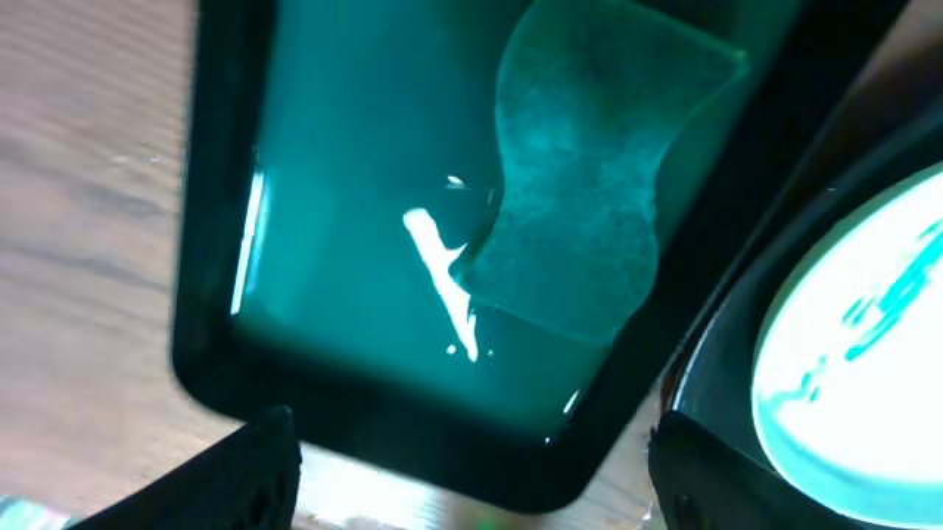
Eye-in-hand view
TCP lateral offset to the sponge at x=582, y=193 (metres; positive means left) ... -0.038
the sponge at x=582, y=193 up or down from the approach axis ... up
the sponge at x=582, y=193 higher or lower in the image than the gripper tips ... higher
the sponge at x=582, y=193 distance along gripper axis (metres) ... 0.092
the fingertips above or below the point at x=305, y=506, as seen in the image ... above
